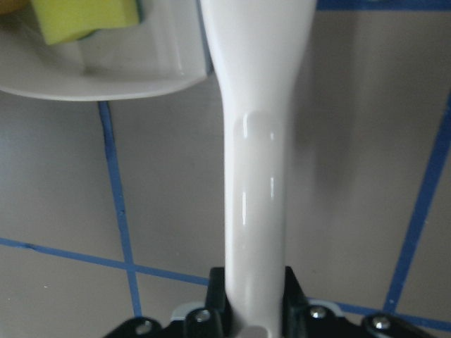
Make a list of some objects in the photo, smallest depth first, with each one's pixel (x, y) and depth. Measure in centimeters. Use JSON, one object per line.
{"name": "yellow sponge", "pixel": [60, 21], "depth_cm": 21.1}
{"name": "white bowl", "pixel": [166, 53], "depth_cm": 21.9}

